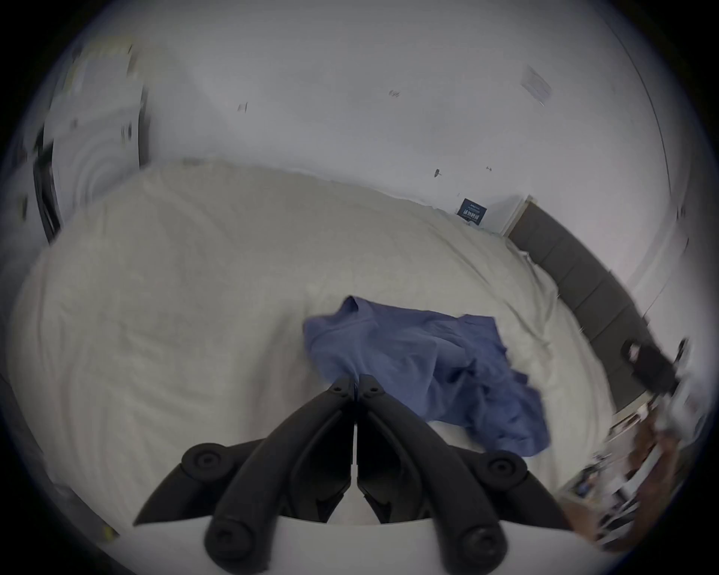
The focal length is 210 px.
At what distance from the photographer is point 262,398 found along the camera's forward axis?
213mm

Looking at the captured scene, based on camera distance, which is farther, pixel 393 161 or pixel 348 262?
pixel 393 161

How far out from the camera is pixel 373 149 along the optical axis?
0.829m

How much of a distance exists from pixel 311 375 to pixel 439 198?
3.501ft

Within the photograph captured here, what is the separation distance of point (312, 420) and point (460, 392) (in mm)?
278

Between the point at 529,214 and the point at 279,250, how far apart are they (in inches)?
50.01

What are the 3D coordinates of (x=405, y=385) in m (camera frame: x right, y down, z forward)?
(0.057, 0.121, 0.242)

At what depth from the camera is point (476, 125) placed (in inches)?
28.50

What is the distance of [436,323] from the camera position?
36.1cm

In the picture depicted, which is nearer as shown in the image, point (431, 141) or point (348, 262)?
point (348, 262)

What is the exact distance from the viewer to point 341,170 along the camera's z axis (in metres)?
0.891

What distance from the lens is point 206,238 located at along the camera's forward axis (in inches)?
13.98

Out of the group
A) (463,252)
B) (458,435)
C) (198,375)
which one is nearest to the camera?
(198,375)

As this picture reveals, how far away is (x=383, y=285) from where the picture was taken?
416 mm

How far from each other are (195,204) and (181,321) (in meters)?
0.373

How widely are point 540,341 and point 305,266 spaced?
636mm

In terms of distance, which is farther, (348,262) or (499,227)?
(499,227)

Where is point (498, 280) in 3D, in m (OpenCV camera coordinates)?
(0.458, -0.025, 0.606)

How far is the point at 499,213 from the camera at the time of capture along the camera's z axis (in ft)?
3.472

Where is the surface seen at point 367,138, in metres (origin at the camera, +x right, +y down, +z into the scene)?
(0.035, -0.664, 0.793)

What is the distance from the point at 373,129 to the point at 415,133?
19.4 cm

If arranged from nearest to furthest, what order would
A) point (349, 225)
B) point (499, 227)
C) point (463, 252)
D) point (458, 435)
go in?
point (458, 435), point (349, 225), point (463, 252), point (499, 227)

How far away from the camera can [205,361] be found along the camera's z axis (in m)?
0.215
